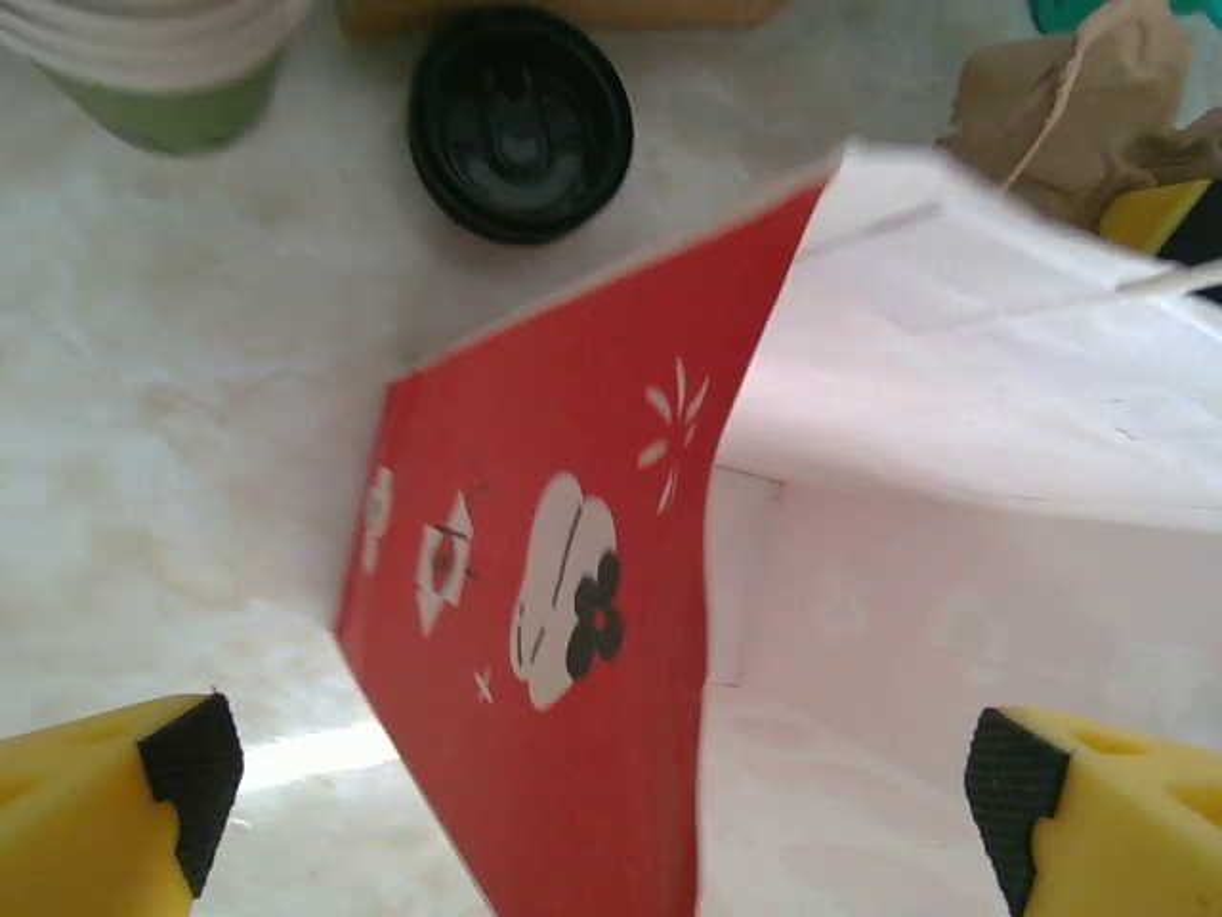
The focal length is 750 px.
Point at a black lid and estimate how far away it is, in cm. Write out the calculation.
Location: (520, 113)
Edge pixels: (409, 126), (631, 126)
Size in pixels = 631 - 409 = 222 px
True size ≈ 9.0 cm
Depth = focal length · true size / size in pixels = 750 · 9.0 / 222 = 30.4 cm
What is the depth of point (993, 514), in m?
0.289
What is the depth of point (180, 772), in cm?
8.4
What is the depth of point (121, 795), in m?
0.074
